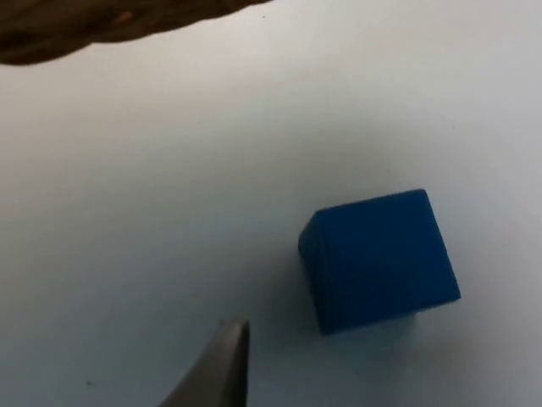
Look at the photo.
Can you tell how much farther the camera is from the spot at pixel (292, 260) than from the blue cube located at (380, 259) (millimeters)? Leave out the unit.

56

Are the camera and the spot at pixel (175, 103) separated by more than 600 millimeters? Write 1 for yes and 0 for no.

0

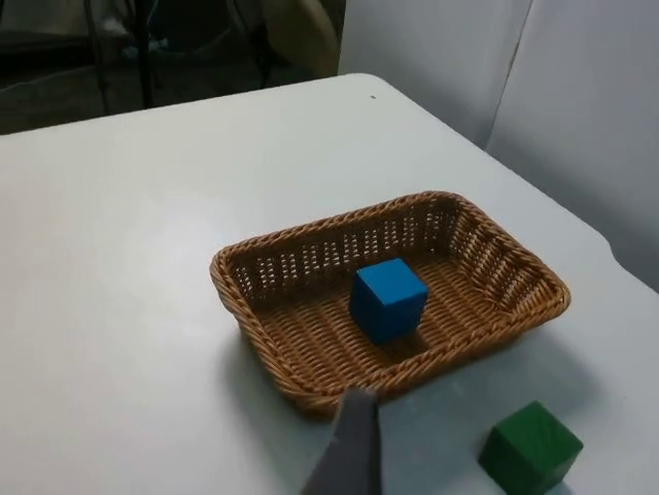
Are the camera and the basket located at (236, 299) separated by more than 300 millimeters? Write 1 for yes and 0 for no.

1

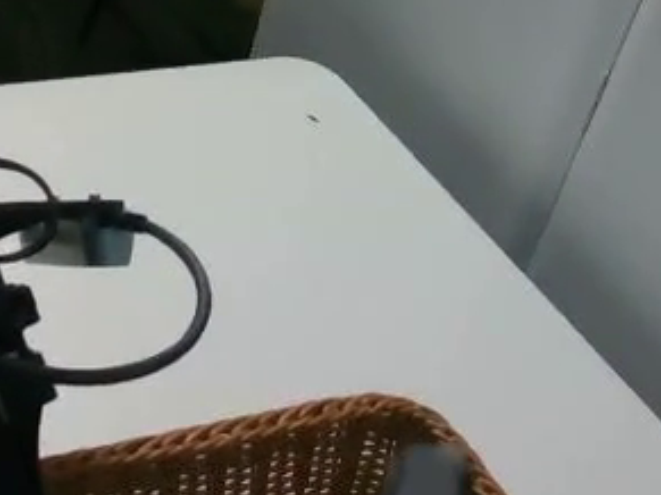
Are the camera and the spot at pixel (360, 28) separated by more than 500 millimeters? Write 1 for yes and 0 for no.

1

